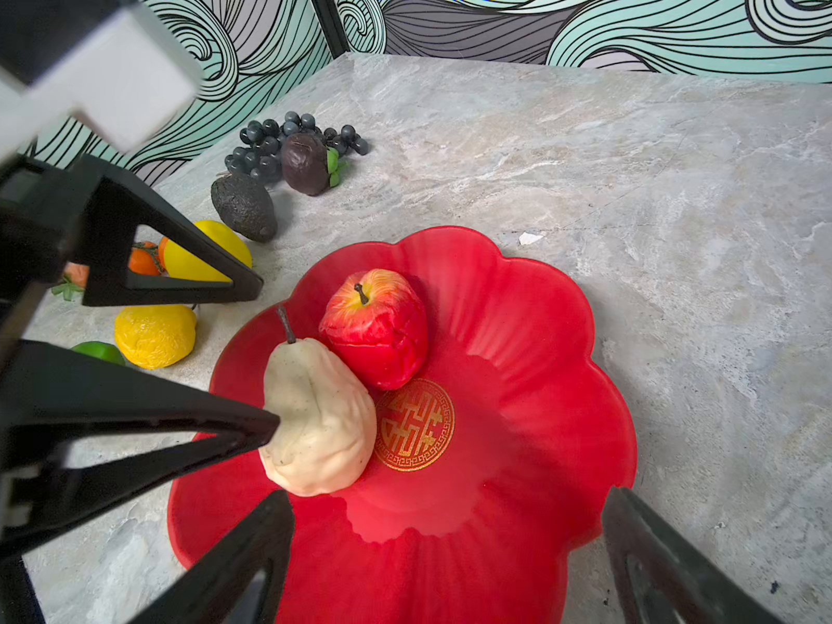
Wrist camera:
**Question:** To close the gap between the red apple and the smooth lemon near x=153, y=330 by moving only the smooth lemon, which way should the arm slide it in the image, left or right?
**Answer:** right

**Question:** Does a leftward nudge carry the smooth lemon away from the centre or toward the centre of the image?
**Answer:** away from the centre

**Question:** In the camera image, with column numbers increasing leftward, does the red apple have a larger or smaller column number than the gripper?
**Answer:** larger

